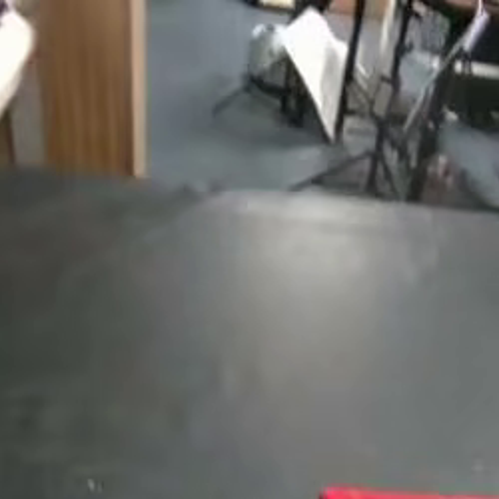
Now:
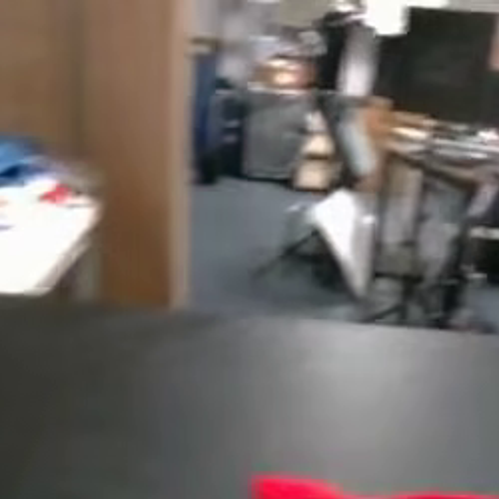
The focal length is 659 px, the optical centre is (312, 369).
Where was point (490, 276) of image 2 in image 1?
[466, 117]
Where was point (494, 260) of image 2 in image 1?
[472, 99]
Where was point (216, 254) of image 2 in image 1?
[172, 83]
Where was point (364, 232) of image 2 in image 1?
[336, 61]
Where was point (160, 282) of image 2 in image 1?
[117, 127]
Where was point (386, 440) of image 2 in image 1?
[412, 362]
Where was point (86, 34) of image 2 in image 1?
out of view
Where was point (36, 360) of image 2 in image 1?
out of view
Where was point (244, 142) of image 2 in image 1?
out of view
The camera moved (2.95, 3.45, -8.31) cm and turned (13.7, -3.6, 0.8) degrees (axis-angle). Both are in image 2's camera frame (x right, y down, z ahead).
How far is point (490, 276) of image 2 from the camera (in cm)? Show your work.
Same point in image 1: (466, 117)
Lens distortion: small
Corrected for the turn = (466, 117) rotated by (-13.7, 3.6, -0.8) degrees = (498, 281)
Shift in x = 498 - 490 = 8 px, too small to triangulate
Depth by eye ≈ 388.9 cm
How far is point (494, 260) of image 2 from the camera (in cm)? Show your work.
Same point in image 1: (472, 99)
Lens distortion: small
Corrected for the turn = (472, 99) rotated by (-13.7, 3.6, -0.8) degrees = (502, 264)
Shift in x = 502 - 494 = 8 px, too small to triangulate
Depth by eye ≈ 391.0 cm
